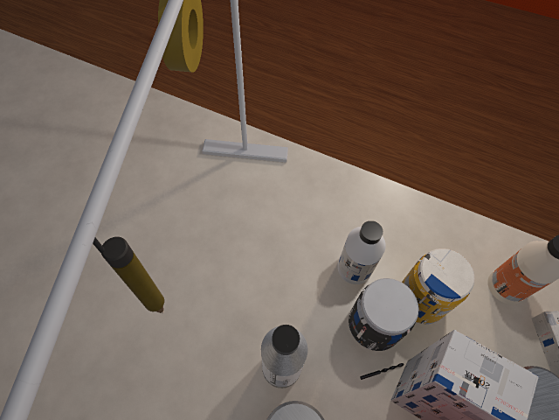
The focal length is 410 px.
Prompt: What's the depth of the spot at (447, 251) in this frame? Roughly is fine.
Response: 57 cm

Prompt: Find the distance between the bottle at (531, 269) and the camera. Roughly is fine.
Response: 56 cm

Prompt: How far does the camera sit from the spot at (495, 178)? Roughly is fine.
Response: 184 cm

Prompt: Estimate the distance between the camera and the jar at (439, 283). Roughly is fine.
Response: 54 cm

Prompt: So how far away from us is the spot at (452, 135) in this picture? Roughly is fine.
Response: 196 cm

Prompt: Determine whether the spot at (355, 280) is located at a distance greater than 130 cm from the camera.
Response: nope

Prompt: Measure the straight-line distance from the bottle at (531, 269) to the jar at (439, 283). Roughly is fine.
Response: 14 cm

